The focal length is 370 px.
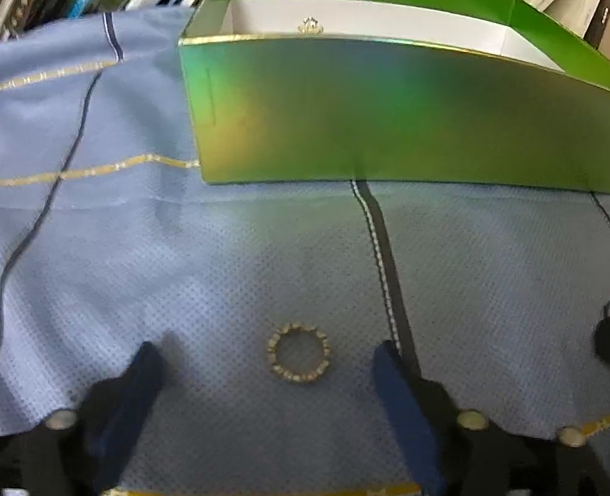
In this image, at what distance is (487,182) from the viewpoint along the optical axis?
0.181 m

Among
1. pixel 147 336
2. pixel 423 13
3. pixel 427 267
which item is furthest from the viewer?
pixel 423 13

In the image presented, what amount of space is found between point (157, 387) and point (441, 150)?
153 millimetres

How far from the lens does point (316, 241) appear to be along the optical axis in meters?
0.155

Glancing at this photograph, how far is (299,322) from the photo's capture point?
0.133m

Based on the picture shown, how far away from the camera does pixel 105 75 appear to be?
0.236 metres

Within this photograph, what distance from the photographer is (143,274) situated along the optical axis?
140 mm

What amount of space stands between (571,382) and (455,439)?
3.63 inches

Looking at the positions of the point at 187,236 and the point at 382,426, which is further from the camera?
the point at 187,236

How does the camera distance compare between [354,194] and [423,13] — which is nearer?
[354,194]

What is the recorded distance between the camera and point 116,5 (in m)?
0.270

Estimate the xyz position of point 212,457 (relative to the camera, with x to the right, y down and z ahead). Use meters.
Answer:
(-0.028, 0.066, 0.101)

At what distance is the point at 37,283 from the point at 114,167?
0.079 metres

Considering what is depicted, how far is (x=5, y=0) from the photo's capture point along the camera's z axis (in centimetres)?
19.4

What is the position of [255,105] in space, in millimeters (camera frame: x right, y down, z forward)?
(-19, -56, 138)

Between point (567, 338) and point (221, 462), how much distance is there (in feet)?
0.489

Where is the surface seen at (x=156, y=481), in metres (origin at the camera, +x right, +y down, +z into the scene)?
(-0.045, 0.074, 0.094)

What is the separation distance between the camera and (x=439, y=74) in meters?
0.130

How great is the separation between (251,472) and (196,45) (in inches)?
5.69

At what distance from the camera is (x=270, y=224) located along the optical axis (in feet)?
0.522

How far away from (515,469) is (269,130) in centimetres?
14.4

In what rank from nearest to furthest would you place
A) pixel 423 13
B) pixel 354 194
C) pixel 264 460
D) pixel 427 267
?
pixel 264 460, pixel 427 267, pixel 354 194, pixel 423 13
